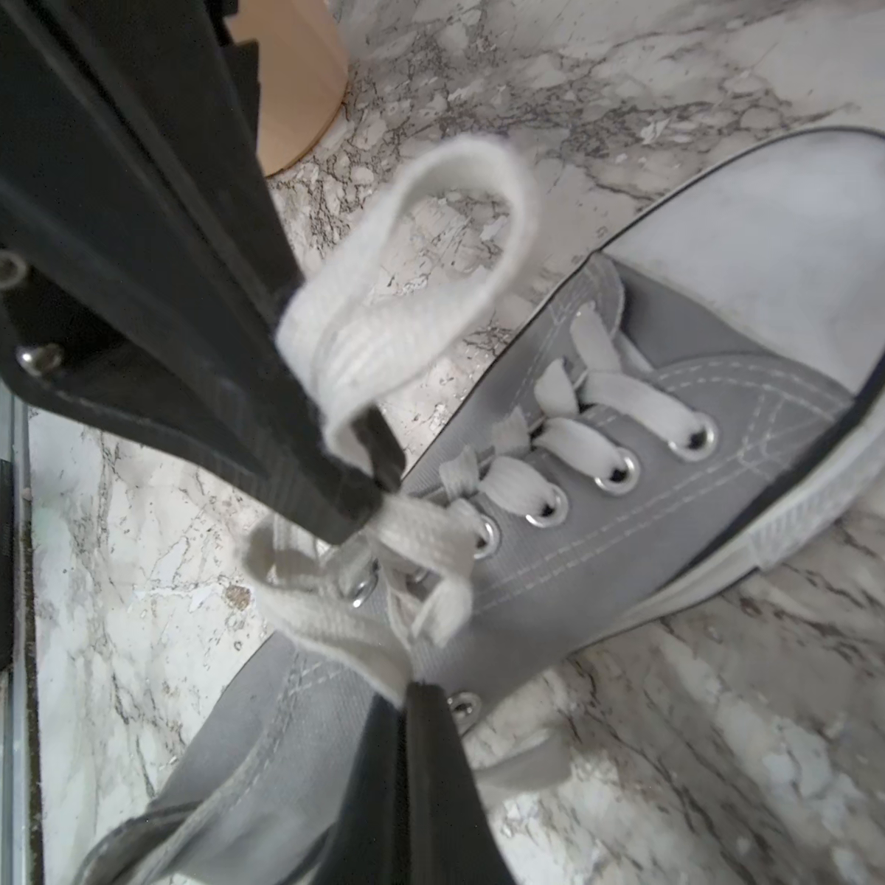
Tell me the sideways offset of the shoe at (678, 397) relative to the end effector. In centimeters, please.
Right 5.9 centimeters
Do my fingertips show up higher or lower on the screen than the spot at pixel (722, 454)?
Lower
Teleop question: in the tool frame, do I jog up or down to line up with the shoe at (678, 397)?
Up
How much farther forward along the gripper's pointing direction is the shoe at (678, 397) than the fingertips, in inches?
Roughly 1.4 inches
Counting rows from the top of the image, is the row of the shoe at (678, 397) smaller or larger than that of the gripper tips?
Smaller
